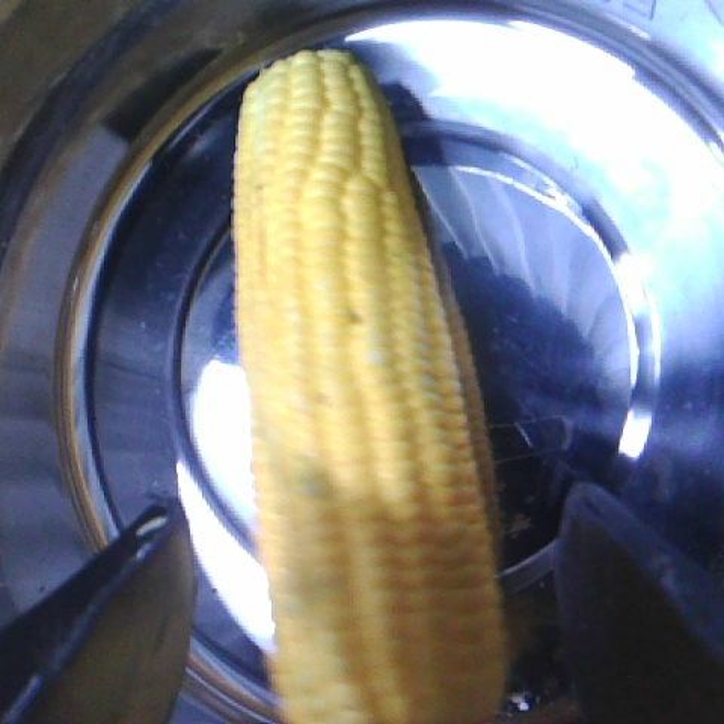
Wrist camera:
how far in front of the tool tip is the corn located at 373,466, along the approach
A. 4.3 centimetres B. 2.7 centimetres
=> B. 2.7 centimetres
